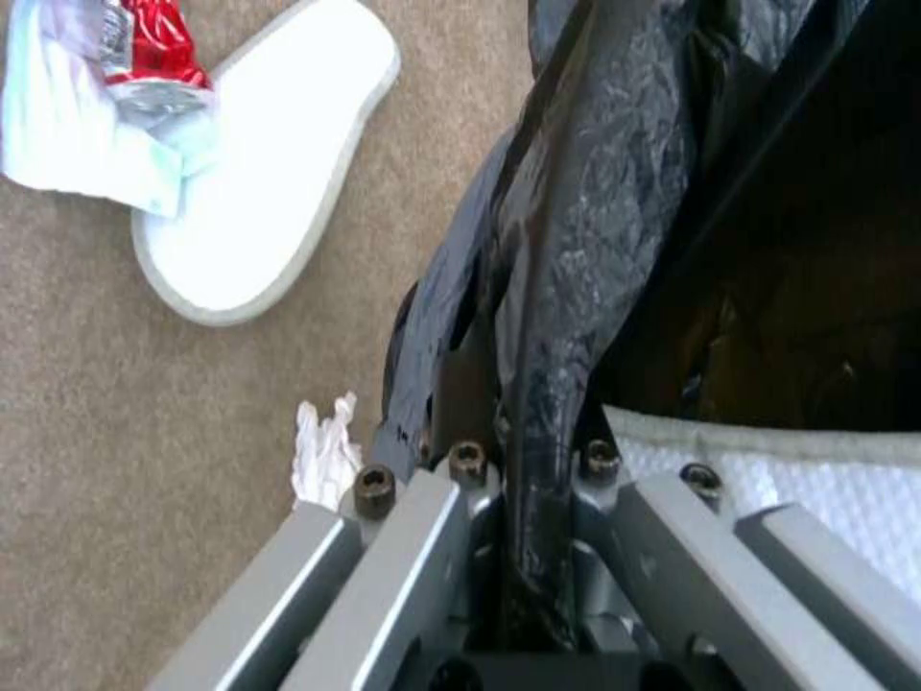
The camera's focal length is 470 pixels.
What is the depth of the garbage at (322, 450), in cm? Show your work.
Physical span ≈ 4.8 cm
Opposite edges: (296, 449), (360, 452)
Apparent span = sqrt((360 - 296)^2 + (452 - 449)^2) = 64 px
Distance from the camera = focal length * physical span / apparent span = 470 * 4.8 / 64 = 35.2 cm
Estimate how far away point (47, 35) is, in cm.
24.5
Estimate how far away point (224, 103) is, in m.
0.308
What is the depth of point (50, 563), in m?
0.252
